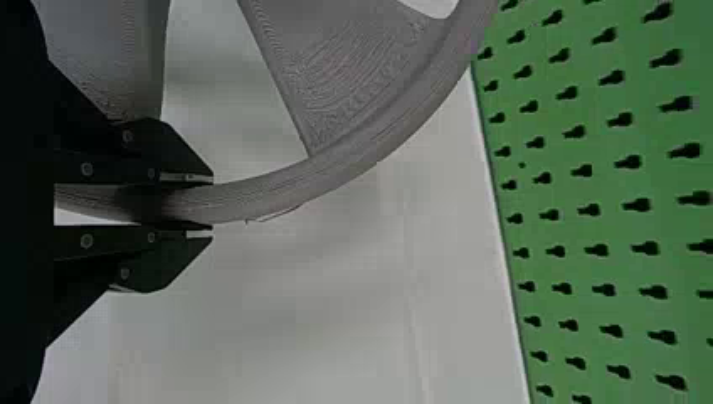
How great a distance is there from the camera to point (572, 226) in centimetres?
46.8

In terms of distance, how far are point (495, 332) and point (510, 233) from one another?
0.14m

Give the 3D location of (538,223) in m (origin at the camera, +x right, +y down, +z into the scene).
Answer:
(0.251, 0.024, 0.502)

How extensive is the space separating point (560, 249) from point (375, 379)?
303 mm

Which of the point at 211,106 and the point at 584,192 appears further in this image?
the point at 584,192

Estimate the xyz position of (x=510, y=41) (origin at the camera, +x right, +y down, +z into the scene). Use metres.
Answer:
(0.216, -0.233, 0.511)

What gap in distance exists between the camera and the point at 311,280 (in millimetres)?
353

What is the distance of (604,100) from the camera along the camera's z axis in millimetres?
426

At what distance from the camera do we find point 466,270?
491mm

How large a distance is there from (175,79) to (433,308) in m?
0.37

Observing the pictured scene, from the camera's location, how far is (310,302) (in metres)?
0.35

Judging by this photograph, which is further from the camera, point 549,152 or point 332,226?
point 549,152

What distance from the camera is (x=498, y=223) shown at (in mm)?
550

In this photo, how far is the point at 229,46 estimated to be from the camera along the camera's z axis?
0.34 meters

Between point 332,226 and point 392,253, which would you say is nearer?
point 332,226

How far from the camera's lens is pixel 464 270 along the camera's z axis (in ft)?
1.61

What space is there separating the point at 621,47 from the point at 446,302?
0.36 m

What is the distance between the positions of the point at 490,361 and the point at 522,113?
346 millimetres

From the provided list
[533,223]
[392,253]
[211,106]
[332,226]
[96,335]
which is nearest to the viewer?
[96,335]

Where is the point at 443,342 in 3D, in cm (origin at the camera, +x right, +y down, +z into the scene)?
(10.5, 17.0, 44.8)

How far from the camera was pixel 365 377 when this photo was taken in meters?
0.38

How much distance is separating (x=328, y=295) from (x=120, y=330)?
0.576 ft

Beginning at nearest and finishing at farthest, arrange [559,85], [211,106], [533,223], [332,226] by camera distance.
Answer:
[211,106]
[332,226]
[559,85]
[533,223]
